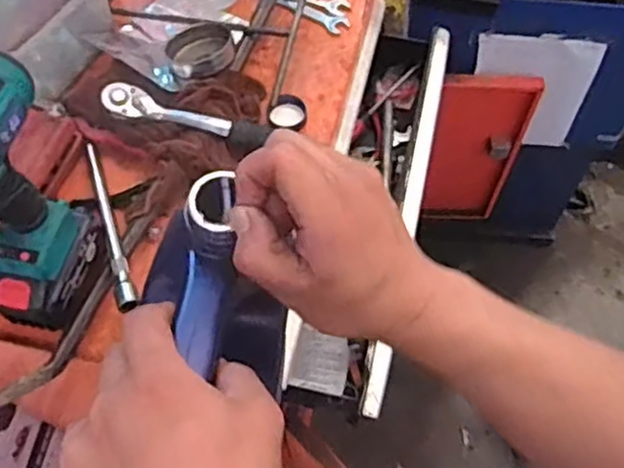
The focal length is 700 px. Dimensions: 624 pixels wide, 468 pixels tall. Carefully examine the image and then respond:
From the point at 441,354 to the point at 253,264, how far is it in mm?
123

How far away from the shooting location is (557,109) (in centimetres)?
126.3

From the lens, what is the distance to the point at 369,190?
406 millimetres

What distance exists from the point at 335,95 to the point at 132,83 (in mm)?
235

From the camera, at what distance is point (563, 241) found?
1.701 meters

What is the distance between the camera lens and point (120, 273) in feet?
2.329

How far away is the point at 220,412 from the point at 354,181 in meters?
0.147

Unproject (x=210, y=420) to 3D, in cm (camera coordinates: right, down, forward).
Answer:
(-4.7, 8.9, 34.1)

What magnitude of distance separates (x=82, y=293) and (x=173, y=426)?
41.4 cm

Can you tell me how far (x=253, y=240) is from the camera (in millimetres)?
396

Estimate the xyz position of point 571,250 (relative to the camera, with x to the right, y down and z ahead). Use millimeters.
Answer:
(658, 42, 1706)

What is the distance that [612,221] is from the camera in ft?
5.764

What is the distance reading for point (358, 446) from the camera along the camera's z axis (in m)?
1.498

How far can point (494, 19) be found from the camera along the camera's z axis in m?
1.104

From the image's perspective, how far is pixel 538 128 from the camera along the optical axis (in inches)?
51.35

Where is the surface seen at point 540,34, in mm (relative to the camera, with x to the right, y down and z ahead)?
(374, -324, 1108)
